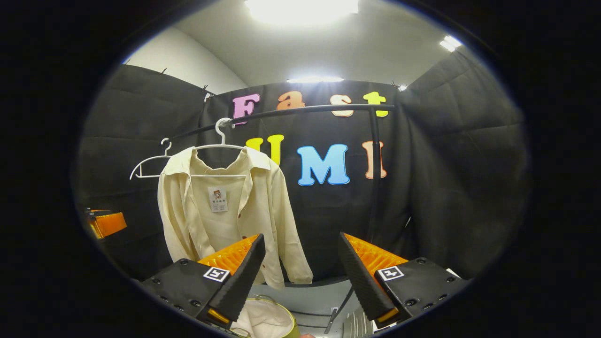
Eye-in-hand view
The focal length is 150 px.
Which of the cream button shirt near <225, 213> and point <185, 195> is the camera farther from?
cream button shirt near <225, 213>
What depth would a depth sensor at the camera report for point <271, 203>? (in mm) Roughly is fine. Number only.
457
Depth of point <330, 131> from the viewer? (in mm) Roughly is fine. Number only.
1013
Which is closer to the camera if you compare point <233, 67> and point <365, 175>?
point <365, 175>
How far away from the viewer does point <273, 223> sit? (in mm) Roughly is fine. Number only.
454
